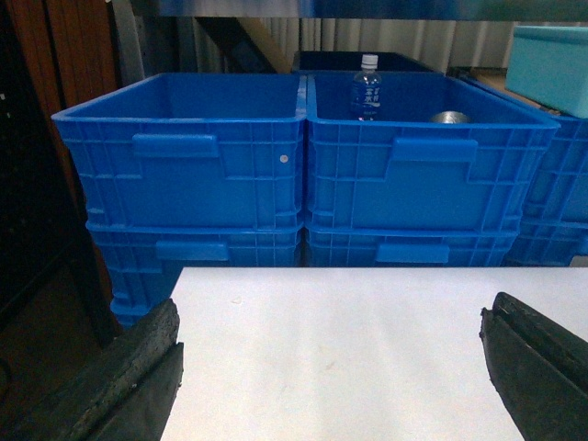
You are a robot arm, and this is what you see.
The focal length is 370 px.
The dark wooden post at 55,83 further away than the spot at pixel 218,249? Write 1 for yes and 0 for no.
1
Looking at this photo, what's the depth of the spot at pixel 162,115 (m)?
0.781 metres.
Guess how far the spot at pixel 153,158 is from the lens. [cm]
46.4 centimetres.
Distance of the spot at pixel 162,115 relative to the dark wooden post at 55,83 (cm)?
25.3 centimetres.
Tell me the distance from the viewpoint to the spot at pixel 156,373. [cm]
8.8 centimetres.
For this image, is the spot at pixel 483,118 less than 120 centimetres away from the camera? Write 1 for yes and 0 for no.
1
